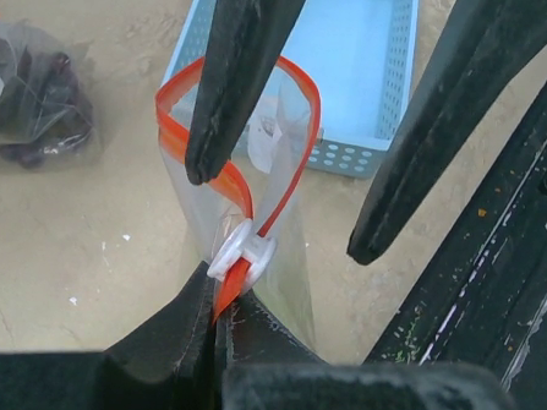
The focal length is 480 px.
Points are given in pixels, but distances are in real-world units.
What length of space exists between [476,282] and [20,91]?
0.416m

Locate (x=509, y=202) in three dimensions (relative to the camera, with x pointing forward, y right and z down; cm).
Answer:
(46.6, 22.6, -0.3)

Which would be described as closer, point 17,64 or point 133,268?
point 17,64

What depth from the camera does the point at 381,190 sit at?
0.083 metres

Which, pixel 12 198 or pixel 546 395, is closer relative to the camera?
pixel 546 395

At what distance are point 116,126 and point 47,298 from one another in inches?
7.16

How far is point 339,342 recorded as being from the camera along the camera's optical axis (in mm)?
407

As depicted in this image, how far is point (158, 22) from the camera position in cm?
54.1

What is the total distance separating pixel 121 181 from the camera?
0.456 meters

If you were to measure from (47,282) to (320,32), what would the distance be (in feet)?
1.274

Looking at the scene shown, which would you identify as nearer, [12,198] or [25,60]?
[25,60]

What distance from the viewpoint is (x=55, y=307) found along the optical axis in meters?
0.404

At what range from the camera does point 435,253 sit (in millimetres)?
442

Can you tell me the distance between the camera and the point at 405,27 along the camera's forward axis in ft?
1.511

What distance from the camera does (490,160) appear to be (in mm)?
485

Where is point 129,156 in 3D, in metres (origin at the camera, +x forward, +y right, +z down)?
(0.468, -0.145, -0.049)

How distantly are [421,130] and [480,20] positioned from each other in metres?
0.018

